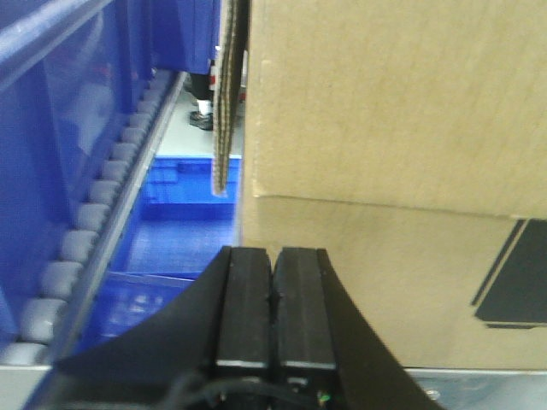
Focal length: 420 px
**Question:** What's the distance from my viewpoint to the box at (392, 170)?
**Answer:** About 6.8 in

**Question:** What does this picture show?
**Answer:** A close view from a gripper with two dark fingers facing a cardboard box with an open flap, with blue plastic bins and a row of pale rollers to the left.

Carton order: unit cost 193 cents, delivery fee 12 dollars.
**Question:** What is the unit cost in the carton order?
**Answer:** The unit cost is 193 cents.

**Question:** How far from the camera would you say the surface at (199, 52) is?
**Answer:** About 24.8 in

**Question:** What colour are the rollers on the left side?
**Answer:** Pale grey or off-white

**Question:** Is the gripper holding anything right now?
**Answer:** No, nothing can be seen held between its fingers.

